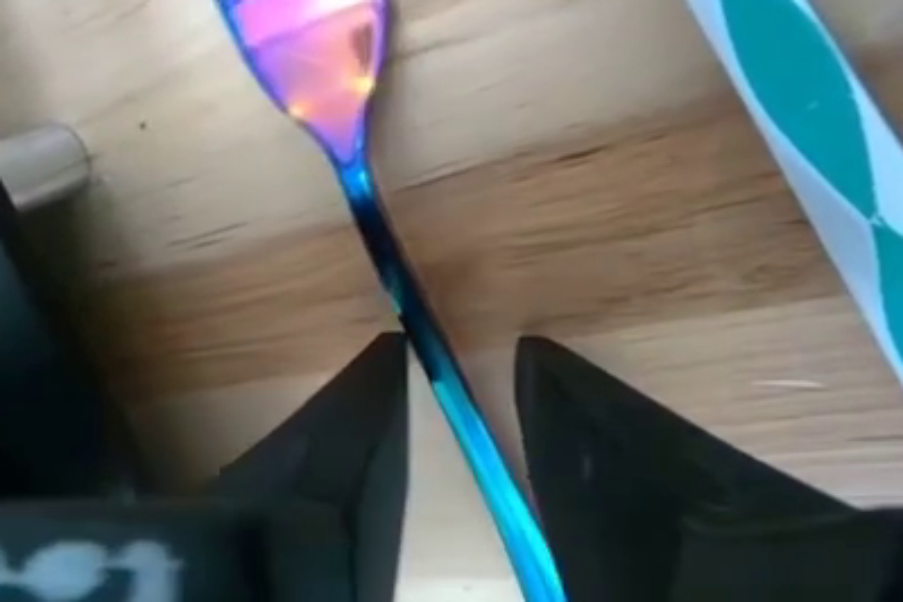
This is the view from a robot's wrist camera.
### Estimate how far the iridescent fork seen at (322, 39) sits to the left or right of the gripper tips.
Left: 2.1 centimeters

### On the wrist camera, does the arm need to shift up or down to be pointed dead at the iridescent fork seen at (322, 39)?
Up

### Where is the teal-and-white striped utensil seen at (831, 121) left-right relative to the gripper fingers, and how far?
Right: 3.7 centimeters

